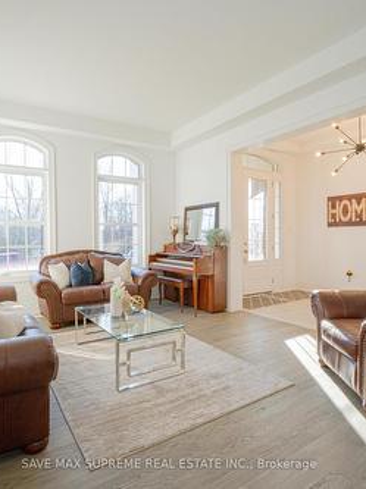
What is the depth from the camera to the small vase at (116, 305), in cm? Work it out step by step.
Opposite edges: (116, 295), (116, 318)
Actual size across the view: about 21.8 cm
Size in pixels = 318 - 295 = 23 px
Focal length: about 320 px
Depth = focal length * actual size / size in pixels = 320 * 21.8 / 23 = 303.3 cm
